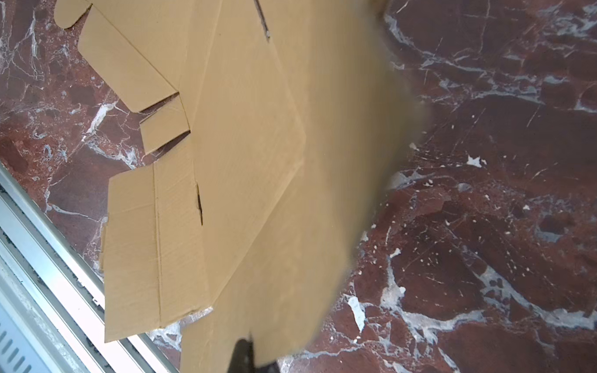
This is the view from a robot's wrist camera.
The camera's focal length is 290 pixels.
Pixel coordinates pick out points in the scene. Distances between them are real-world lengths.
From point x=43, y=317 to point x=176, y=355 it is 14.8 centimeters.
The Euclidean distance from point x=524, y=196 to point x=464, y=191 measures 4.5 centimeters.
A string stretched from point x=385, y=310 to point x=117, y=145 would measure 30.0 centimeters.
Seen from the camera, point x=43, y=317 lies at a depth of 26.5 centimeters.
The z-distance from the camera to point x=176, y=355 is 26.7 centimeters.
